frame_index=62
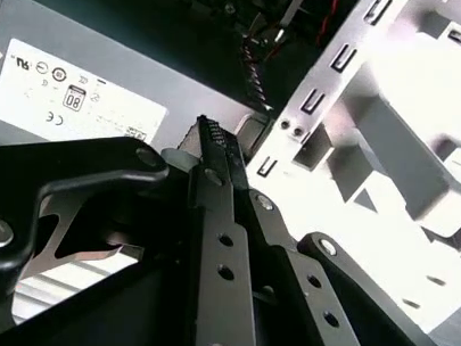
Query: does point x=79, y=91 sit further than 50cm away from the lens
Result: No.
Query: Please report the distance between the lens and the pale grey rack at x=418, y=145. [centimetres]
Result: Approximately 31.4cm.
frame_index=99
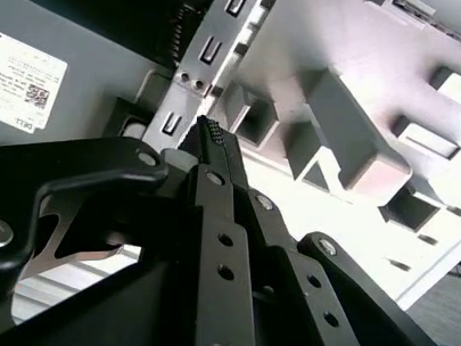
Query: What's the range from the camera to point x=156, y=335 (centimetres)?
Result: Approximately 7.3cm.
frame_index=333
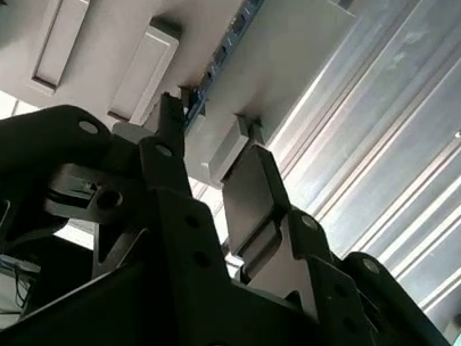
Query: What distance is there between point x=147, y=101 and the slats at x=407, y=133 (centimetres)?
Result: Approximately 15.4cm.
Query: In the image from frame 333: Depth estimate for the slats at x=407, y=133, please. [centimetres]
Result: Approximately 28.0cm.
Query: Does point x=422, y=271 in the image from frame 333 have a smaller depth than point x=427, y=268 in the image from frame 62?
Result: Yes.
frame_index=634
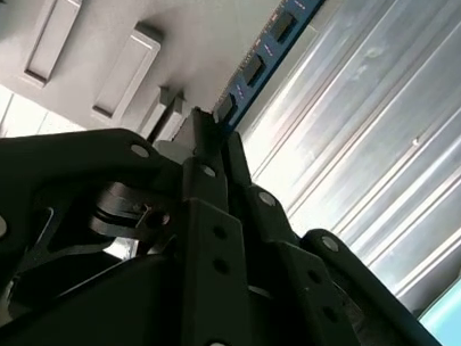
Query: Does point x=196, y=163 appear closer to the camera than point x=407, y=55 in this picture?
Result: Yes.
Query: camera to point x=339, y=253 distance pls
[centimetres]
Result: Approximately 12.5cm.
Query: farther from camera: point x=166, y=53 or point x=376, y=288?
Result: Point x=166, y=53.
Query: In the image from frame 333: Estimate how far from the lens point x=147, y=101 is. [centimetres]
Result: Approximately 24.1cm.
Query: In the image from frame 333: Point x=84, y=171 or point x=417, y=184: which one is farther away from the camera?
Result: Point x=417, y=184.
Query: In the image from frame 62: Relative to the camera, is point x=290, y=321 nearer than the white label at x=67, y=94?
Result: Yes.
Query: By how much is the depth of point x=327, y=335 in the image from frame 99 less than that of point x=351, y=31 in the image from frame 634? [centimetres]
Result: 18.6cm.
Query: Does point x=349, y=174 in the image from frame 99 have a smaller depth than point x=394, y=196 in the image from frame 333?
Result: Yes.
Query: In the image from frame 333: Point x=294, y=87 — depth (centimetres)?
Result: Approximately 25.5cm.
